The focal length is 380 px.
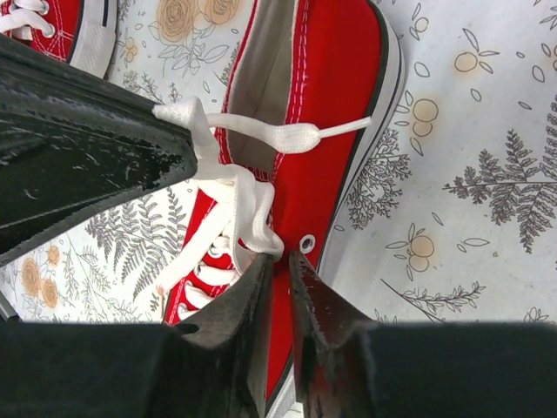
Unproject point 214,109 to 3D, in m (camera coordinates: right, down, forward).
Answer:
(-0.040, -0.061, 0.233)

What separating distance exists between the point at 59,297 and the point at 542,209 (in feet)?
1.250

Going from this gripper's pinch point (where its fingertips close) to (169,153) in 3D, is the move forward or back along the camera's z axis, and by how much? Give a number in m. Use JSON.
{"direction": "back", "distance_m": 0.052}

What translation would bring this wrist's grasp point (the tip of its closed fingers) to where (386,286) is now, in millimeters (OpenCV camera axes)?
(51, 17, 28)

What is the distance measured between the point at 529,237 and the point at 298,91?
0.347ft

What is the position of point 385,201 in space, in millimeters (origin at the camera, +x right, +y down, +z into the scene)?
(50, -3, 176)

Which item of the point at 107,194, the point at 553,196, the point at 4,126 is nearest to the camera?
the point at 4,126

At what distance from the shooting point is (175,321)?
198 millimetres

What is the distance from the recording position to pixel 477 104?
153mm

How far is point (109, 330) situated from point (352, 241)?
0.161m

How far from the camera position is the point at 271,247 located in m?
0.142

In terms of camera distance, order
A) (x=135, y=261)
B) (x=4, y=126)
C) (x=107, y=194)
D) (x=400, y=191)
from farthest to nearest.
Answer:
(x=135, y=261)
(x=400, y=191)
(x=107, y=194)
(x=4, y=126)

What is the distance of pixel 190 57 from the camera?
24.3 centimetres

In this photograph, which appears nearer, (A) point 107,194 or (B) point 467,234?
(A) point 107,194

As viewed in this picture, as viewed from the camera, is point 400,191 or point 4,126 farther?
point 400,191

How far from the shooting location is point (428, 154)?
0.165m

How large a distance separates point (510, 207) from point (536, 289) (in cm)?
3.3

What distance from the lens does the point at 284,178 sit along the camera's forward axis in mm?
141

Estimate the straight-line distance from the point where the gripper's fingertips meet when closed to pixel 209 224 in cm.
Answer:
3.4

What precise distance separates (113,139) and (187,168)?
0.067 feet

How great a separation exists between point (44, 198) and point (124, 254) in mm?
209

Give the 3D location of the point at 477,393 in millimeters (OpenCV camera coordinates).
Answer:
(16, 15, 30)

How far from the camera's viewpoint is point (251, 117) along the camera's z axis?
151mm

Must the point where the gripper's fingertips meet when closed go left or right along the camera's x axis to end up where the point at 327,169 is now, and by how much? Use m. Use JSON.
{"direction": "right", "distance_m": 0.018}

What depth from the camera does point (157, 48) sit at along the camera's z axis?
26.1 cm

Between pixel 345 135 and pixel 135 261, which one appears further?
pixel 135 261

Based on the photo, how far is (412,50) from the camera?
0.547 ft
